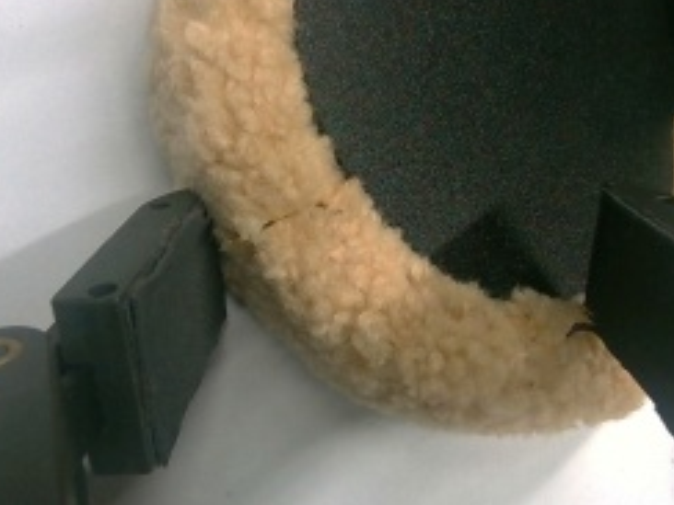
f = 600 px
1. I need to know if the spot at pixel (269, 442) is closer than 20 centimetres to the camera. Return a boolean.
true
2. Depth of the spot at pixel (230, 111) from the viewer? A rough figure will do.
8 centimetres
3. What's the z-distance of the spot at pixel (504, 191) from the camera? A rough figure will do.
11 centimetres
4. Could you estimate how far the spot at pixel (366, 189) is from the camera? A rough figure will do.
9 centimetres
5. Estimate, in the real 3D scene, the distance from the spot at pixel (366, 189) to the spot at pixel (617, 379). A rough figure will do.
5 centimetres
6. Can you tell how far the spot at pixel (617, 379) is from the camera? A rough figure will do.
10 centimetres
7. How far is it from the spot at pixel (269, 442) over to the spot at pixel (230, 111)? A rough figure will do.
6 centimetres
